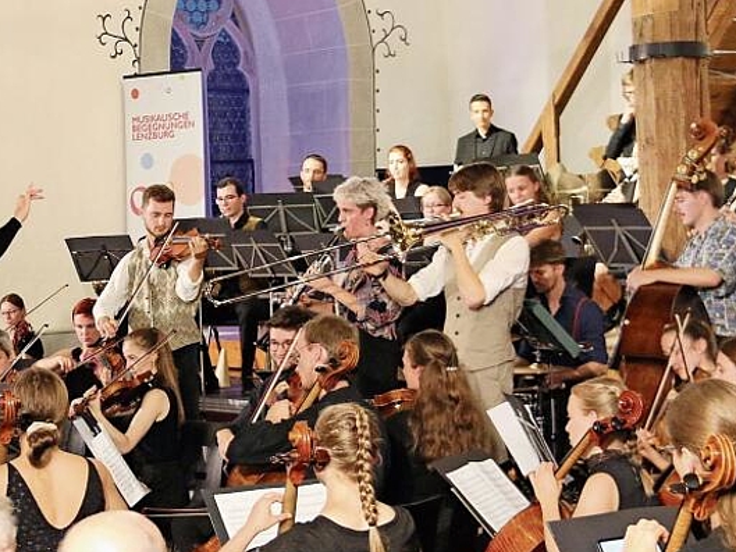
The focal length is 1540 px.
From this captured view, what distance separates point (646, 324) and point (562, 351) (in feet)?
1.17

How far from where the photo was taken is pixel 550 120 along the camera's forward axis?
10724 millimetres

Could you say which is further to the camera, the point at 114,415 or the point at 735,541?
the point at 114,415

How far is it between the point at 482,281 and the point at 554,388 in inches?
39.7

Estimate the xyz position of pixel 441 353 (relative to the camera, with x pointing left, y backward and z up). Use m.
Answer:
(-0.24, -5.01, -0.25)

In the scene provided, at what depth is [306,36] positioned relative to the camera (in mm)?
12208

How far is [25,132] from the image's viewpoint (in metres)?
10.5

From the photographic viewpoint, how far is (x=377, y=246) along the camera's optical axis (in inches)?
239

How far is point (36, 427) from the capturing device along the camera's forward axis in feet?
13.9

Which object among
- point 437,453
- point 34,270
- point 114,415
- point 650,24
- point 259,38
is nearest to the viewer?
point 437,453

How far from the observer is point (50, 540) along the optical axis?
13.7 ft

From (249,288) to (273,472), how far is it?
347 centimetres

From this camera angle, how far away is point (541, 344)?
6295 mm

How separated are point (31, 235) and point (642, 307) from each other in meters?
5.36

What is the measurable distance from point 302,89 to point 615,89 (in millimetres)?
2642

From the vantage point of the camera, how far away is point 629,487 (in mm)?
3861

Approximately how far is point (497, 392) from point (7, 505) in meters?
3.05

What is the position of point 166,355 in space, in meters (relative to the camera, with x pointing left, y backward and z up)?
(0.77, -5.85, -0.30)

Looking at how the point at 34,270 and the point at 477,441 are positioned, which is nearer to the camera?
the point at 477,441

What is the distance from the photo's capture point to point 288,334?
19.2 ft

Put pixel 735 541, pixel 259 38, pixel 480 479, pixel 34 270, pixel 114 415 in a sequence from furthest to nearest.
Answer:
pixel 259 38, pixel 34 270, pixel 114 415, pixel 480 479, pixel 735 541

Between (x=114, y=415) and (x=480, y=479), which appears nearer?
(x=480, y=479)

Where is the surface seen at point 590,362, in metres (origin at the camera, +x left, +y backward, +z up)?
(-0.95, -6.58, -0.37)
